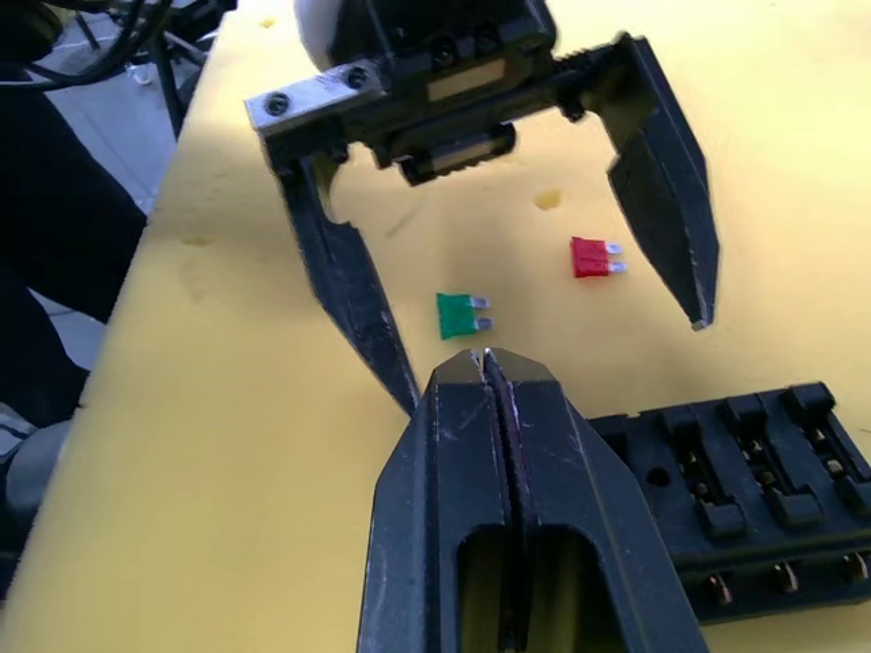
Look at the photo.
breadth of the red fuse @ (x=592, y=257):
19 mm
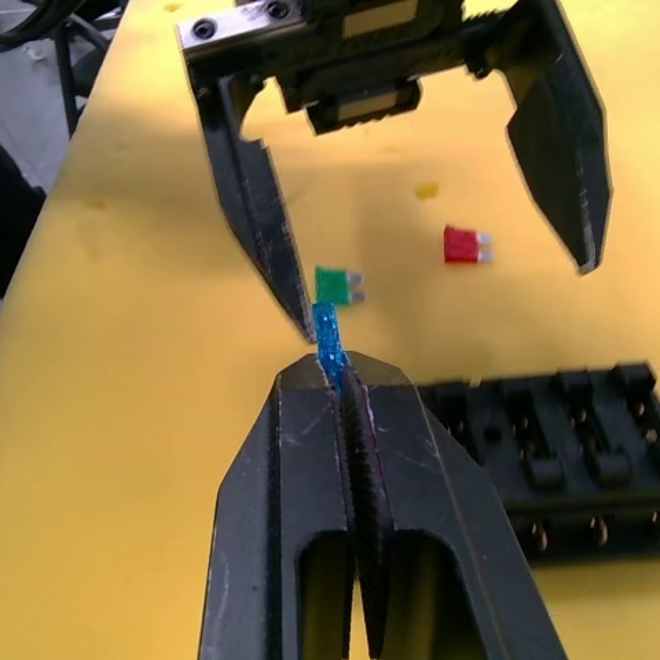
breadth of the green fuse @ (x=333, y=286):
17 mm
